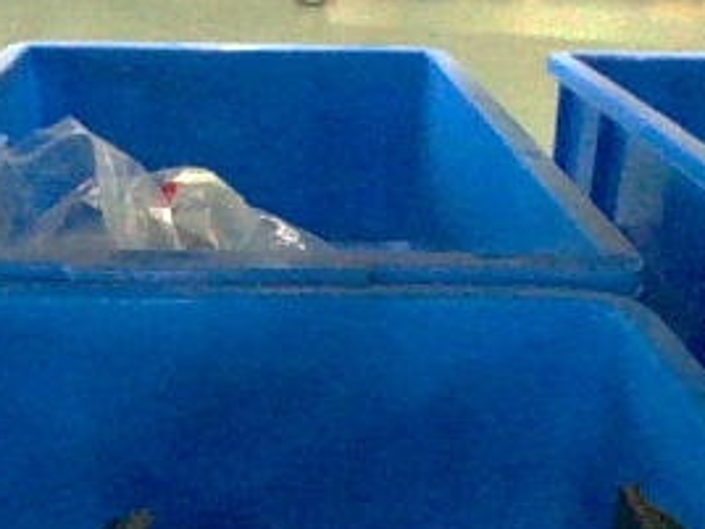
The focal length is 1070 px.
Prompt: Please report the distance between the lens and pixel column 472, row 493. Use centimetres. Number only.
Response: 43.0

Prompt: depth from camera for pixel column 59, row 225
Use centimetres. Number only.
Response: 60.9

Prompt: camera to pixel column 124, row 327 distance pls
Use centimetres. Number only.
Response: 39.8

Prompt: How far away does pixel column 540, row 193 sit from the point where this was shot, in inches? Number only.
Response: 21.4

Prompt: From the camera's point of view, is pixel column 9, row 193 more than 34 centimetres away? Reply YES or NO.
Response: YES

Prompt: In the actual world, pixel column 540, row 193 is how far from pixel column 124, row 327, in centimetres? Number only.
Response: 23.8

